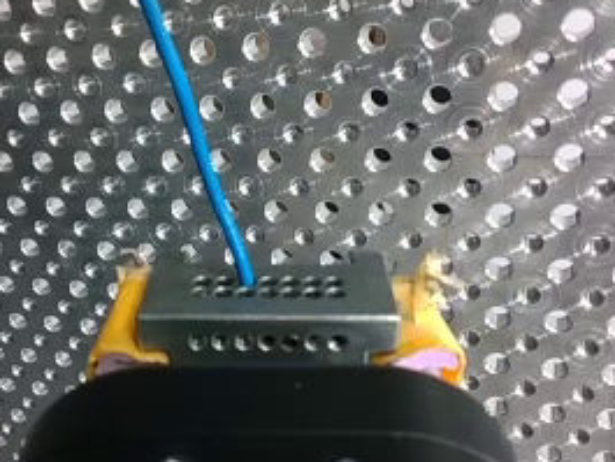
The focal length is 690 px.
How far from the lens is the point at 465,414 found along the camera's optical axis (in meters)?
0.08

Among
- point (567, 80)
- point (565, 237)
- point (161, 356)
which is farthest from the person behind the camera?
point (565, 237)

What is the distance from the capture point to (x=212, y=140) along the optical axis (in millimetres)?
257

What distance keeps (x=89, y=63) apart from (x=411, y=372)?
0.21 metres

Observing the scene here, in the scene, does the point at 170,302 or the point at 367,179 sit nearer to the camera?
the point at 170,302

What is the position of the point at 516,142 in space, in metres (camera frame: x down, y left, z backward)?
(-0.028, -0.066, -0.228)

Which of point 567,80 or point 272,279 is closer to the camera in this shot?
point 272,279

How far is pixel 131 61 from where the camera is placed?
0.25 metres

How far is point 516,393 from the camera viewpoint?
0.875ft

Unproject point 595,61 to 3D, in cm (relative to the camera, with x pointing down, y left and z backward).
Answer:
(-4.9, -8.4, -21.2)

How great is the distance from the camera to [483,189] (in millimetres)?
237

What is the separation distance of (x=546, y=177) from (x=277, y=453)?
0.18m

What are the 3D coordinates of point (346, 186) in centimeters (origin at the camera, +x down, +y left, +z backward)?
(-1.6, -1.4, -25.2)

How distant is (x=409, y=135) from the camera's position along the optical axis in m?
0.24

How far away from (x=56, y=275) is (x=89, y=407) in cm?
24.5

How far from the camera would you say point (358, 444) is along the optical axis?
0.249 feet

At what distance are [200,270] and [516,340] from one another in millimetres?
166

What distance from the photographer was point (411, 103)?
9.11 inches

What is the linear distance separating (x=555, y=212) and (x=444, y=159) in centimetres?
4.0

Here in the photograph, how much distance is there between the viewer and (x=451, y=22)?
21.8cm

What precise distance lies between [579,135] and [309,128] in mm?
86

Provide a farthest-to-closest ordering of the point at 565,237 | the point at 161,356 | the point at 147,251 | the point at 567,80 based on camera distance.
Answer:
the point at 147,251, the point at 565,237, the point at 567,80, the point at 161,356

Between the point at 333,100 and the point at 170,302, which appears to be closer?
the point at 170,302
